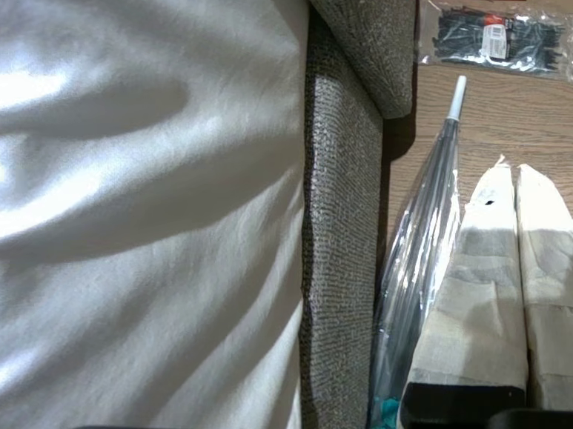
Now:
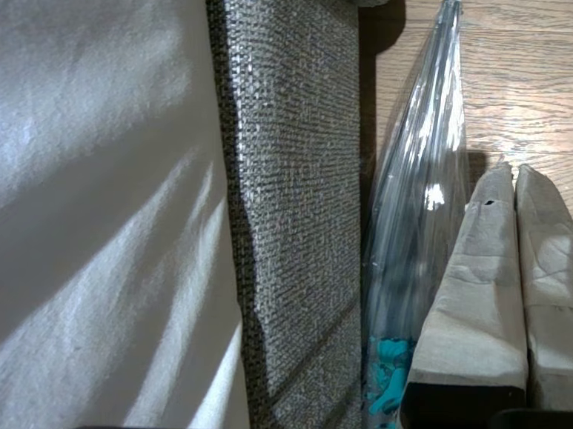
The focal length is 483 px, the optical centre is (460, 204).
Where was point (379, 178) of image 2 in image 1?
[389, 258]
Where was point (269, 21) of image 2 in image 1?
[338, 105]
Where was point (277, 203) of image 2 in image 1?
[330, 226]
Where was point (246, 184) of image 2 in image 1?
[313, 206]
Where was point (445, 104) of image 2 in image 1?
[445, 197]
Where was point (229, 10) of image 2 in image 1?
[317, 95]
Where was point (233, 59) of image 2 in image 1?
[316, 124]
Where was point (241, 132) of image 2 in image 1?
[315, 170]
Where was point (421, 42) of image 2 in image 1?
[427, 152]
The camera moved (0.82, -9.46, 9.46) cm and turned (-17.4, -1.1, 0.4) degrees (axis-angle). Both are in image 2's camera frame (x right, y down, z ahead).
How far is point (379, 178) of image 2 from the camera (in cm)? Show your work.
Match in image 1: (389, 258)
Lens distortion: small
With the camera's turn undone = (389, 258) rotated by (17.4, 1.1, -0.4) degrees = (398, 110)
Shift in y = 110 - 178 = -68 px
Pixels from centre = 110 - 204 = -94 px
Depth = (focal length * move down - pixels from centre * move ahead) / shift = (483 * (-9.46) - (-94) * 9.46) / (-68) = (-4569.18 - (-889.24)) / (-68) = -3679.94 / (-68) = 54.1 cm
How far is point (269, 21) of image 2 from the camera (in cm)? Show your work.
Match in image 1: (338, 105)
Lens distortion: small
With the camera's turn undone = (338, 105) rotated by (17.4, 1.1, -0.4) degrees = (333, -62)
Shift in y = -62 - 21 = -83 px
Pixels from centre = -62 - 204 = -266 px
Depth = (focal length * move down - pixels from centre * move ahead) / shift = (483 * (-9.46) - (-266) * 9.46) / (-83) = (-4569.18 - (-2516.36)) / (-83) = -2052.82 / (-83) = 24.7 cm
